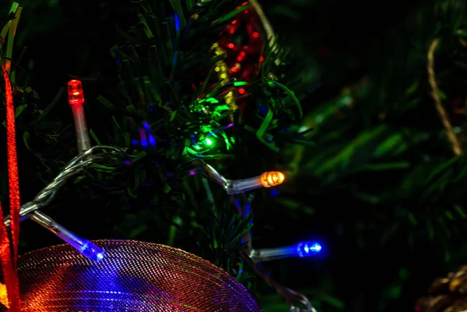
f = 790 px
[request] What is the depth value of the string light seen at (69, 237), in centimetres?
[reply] Around 30.9 cm.
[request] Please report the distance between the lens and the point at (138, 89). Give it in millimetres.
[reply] Maybe 325 mm.
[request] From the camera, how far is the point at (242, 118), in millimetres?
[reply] Around 398 mm.
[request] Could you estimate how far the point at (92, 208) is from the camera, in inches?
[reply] 14.2 in, roughly.
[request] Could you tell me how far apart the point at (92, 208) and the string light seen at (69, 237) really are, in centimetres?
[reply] About 5.1 cm, straight-line.
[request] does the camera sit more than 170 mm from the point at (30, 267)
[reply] Yes
